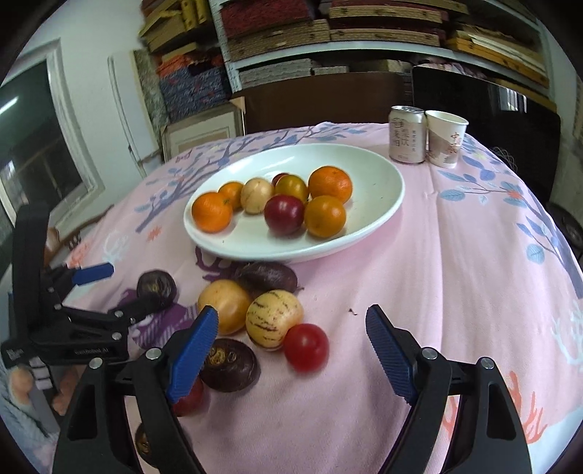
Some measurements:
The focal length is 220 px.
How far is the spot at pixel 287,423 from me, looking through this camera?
10.6 cm.

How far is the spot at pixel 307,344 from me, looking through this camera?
12.1 cm.

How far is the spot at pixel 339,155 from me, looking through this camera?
31.4 cm.

